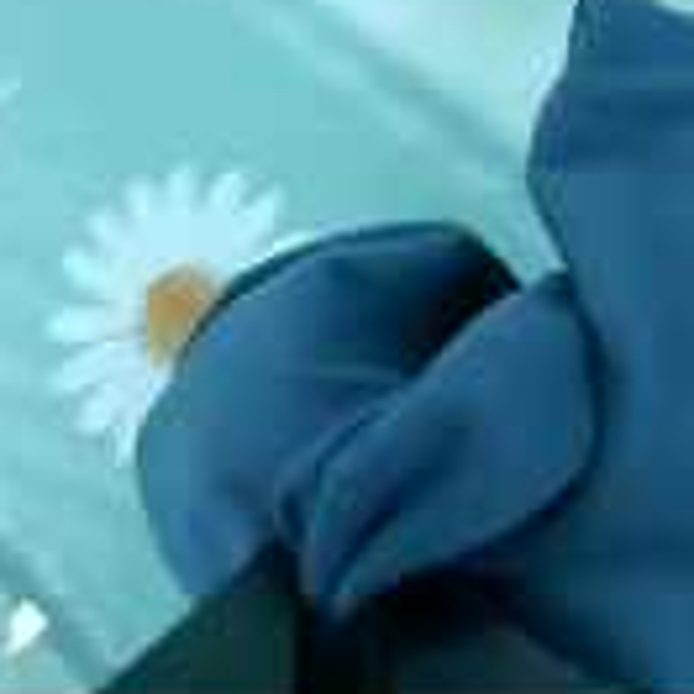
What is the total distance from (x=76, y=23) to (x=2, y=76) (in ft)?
0.136

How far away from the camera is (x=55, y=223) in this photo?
0.503 metres

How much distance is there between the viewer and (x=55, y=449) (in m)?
0.489

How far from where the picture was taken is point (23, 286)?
50.5 centimetres

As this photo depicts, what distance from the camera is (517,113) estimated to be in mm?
431

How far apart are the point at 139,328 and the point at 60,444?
0.191 feet

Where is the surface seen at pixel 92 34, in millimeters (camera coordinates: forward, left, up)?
(509, 109, 133)

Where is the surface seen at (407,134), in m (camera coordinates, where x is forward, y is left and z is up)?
(0.446, -0.022, 0.079)

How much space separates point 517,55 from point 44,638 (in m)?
0.292

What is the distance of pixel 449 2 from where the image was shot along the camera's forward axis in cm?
45.0

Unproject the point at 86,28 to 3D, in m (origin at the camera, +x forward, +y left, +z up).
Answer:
(0.510, 0.111, 0.136)

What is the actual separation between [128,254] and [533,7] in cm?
18.5

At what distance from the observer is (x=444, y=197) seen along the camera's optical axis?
0.437 m

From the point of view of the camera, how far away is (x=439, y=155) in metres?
0.440

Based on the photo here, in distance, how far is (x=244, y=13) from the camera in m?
0.483

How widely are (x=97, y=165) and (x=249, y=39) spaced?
83 mm

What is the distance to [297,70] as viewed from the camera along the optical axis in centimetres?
46.9

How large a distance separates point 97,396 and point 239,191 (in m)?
0.101
